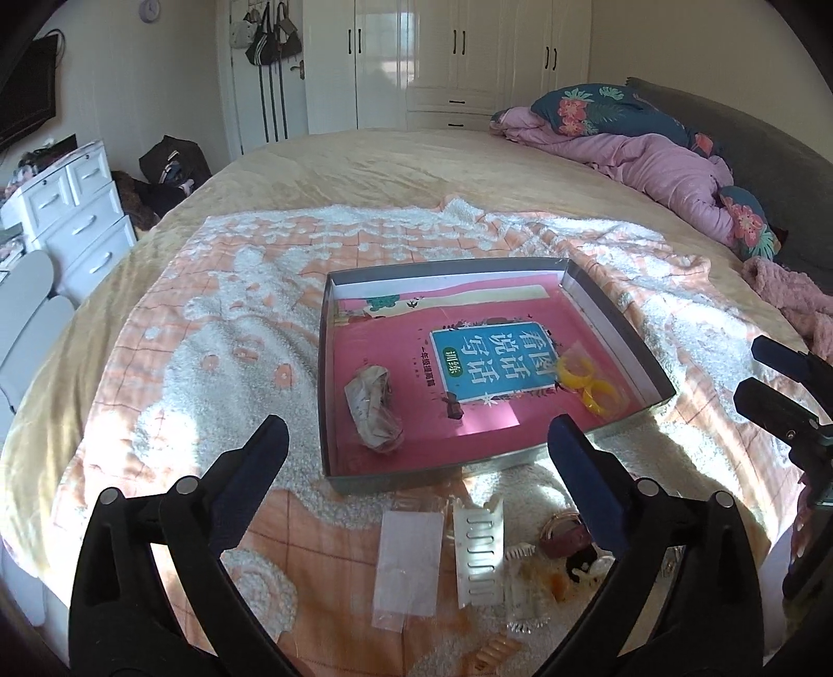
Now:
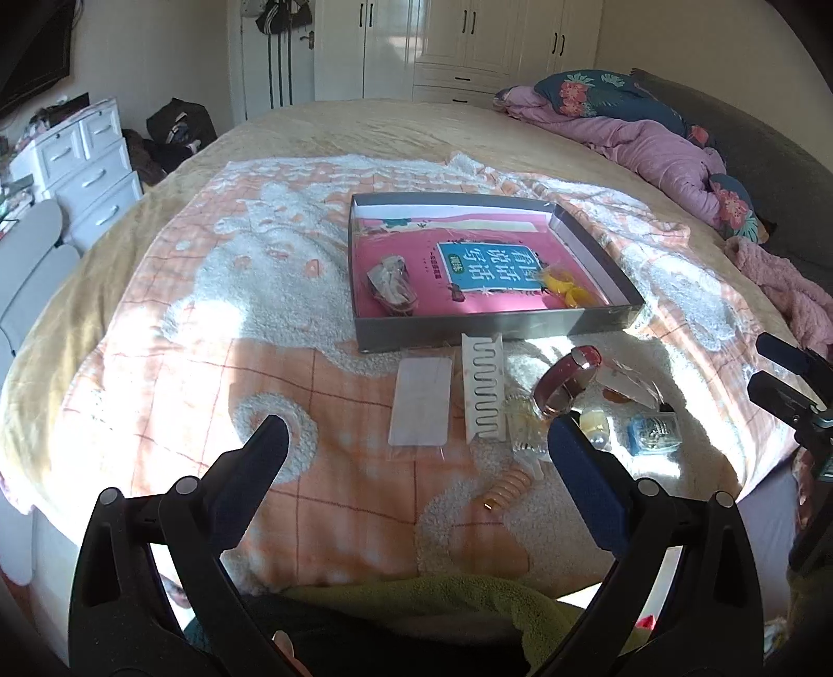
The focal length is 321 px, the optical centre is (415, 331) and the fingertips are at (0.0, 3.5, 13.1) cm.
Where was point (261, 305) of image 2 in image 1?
[228, 430]
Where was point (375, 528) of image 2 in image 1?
out of view
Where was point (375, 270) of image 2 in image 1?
[353, 387]
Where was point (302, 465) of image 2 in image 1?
[283, 626]
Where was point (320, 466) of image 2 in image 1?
[303, 629]
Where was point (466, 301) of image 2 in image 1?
[465, 418]
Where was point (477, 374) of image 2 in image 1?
[470, 547]
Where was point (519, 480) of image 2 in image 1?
[514, 640]
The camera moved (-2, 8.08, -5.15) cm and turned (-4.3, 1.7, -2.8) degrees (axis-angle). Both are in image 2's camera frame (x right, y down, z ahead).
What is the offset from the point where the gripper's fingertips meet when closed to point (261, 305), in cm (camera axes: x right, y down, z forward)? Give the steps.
In image 1: (228, 430)
Lens distortion: too large to triangulate
Estimated depth ≈ 27.4 cm
Right of the camera ≈ -14.4 cm
Down from the camera ≈ -2.4 cm
From the fingertips = (right, down, depth) - fingertips = (-14.4, -2.4, 27.4) - (0.0, 3.5, 13.1) = (-14.4, -5.9, 14.3) cm
Would closing now pinch that exact spot? no
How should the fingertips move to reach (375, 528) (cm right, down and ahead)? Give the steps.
In image 1: out of view, so can't triangulate
Estimated depth ≈ 16.3 cm
Right of the camera ≈ -2.4 cm
Down from the camera ≈ 11.6 cm
From the fingertips = (right, down, depth) - fingertips = (-2.4, 11.6, 16.3) - (0.0, 3.5, 13.1) = (-2.4, 8.1, 3.2) cm
Would closing now pinch that exact spot? no
